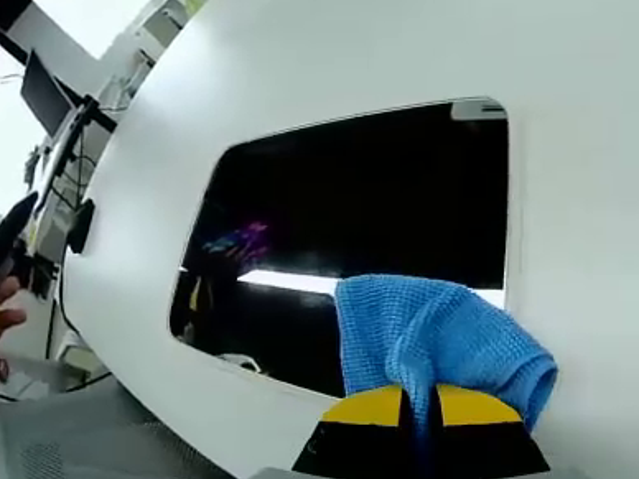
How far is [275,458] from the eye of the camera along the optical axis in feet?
0.521

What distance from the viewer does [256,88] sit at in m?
0.317

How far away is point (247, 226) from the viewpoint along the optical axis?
229 millimetres

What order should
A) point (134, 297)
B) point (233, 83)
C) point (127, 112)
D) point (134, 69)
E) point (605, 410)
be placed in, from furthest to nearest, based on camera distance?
point (134, 69) > point (127, 112) > point (233, 83) > point (134, 297) > point (605, 410)

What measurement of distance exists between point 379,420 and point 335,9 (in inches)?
14.53

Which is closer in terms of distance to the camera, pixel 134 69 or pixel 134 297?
pixel 134 297

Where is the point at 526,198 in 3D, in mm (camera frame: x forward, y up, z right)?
(133, 18, 90)

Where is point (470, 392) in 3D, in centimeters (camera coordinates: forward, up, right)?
(9.3, -4.9, 4.5)

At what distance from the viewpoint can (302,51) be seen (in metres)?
0.299

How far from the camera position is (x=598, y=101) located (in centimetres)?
12.4

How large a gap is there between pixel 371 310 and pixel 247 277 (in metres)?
0.111

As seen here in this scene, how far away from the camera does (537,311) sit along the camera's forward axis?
115 millimetres

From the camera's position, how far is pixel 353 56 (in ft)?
0.814

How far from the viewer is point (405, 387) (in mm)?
101

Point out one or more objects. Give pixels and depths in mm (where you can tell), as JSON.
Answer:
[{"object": "cleaning cloth", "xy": [435, 339], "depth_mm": 108}, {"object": "dark rectangular mirror", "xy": [349, 227]}]

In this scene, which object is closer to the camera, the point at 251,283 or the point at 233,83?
the point at 251,283

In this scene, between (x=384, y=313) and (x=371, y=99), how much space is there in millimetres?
153

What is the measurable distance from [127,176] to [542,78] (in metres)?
0.523
